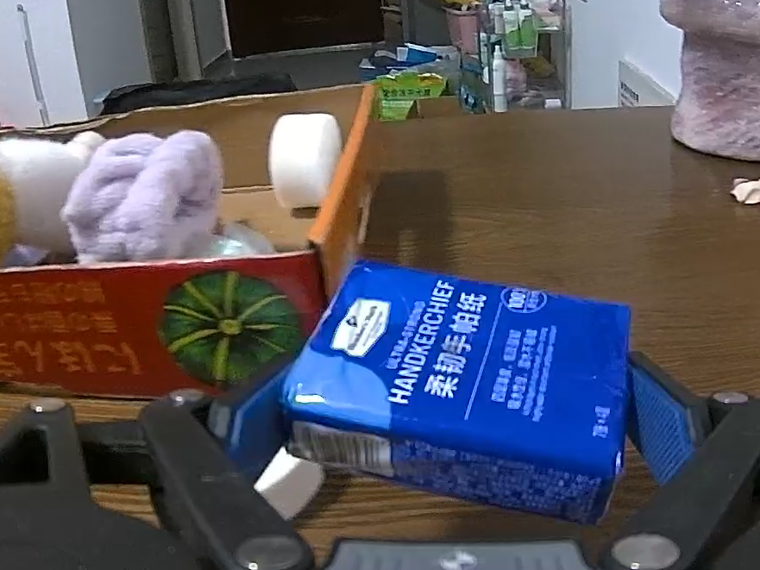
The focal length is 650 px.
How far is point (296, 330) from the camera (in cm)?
23.0
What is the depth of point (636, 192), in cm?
41.6
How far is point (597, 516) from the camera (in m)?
0.115
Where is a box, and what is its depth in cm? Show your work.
Pixel: (474, 391)
Edges: (296, 359), (624, 418)
Apparent span = √((624 − 296)² + (418 − 359)²) = 333 px
True span ≈ 6.6 cm
Distance from the camera = focal length × true span / apparent span = 650 × 6.6 / 333 = 12.9 cm
